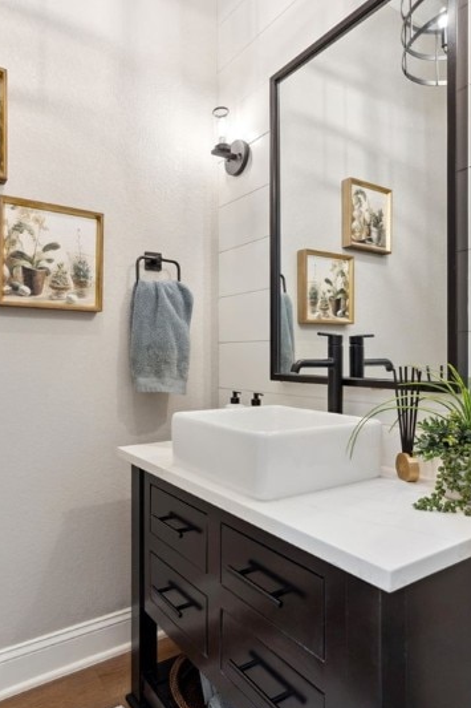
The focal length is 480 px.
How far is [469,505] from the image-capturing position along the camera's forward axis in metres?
0.97

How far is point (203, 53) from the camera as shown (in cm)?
203

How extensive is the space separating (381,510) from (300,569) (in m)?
0.21

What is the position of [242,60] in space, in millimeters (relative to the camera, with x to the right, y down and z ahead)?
(24, -1193, 1925)

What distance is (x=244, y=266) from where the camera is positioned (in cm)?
192

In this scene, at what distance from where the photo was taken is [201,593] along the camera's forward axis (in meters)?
1.20

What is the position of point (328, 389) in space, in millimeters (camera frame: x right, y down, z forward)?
(277, 107, 1480)

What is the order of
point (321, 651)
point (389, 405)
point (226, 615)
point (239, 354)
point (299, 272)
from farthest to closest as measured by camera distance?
point (239, 354) → point (299, 272) → point (389, 405) → point (226, 615) → point (321, 651)

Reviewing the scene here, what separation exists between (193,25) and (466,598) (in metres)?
2.20

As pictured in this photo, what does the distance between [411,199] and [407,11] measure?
0.51 metres

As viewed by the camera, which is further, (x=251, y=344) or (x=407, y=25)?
(x=251, y=344)

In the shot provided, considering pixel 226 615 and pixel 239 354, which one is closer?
pixel 226 615

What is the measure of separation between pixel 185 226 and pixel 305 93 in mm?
670

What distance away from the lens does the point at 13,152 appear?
5.02 ft

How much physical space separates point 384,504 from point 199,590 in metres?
0.52

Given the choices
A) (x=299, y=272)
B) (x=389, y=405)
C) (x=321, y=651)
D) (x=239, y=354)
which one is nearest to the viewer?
(x=321, y=651)

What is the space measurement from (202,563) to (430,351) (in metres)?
0.77

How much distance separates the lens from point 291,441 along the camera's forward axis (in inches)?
40.7

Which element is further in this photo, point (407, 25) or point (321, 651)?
point (407, 25)

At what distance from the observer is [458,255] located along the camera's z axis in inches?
46.0

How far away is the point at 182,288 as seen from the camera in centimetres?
189

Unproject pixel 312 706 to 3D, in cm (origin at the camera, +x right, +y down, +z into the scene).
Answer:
(13, 62, 89)

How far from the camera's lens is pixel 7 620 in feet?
5.11
